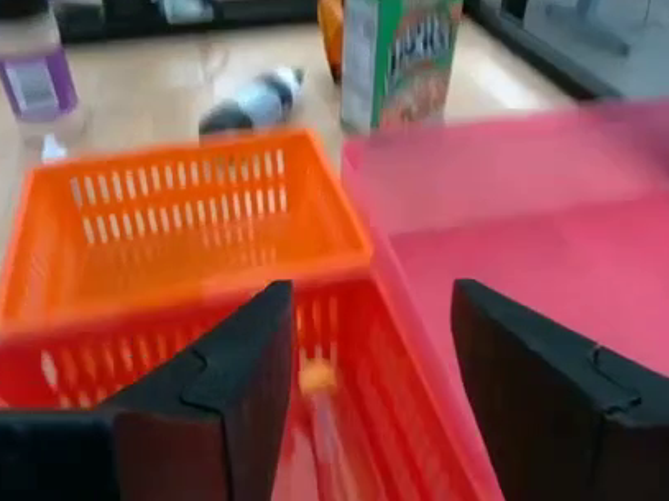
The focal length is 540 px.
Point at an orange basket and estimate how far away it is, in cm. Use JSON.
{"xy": [158, 225], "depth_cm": 30.8}
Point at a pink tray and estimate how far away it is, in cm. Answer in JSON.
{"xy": [643, 220], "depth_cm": 33.0}
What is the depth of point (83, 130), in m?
0.412
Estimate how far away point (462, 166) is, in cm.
30.5
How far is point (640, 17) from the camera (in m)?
2.855
